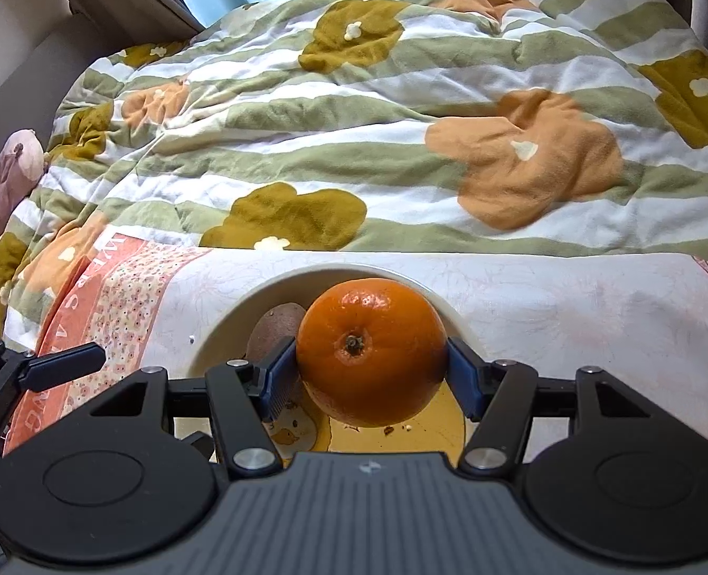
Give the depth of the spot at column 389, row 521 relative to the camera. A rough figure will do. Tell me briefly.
About 2 inches.

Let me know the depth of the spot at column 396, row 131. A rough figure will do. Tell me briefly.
Close to 22 inches.

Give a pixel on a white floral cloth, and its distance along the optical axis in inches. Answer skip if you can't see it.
column 574, row 307, 9 inches

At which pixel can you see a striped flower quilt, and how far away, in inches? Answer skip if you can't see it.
column 363, row 138, 23 inches

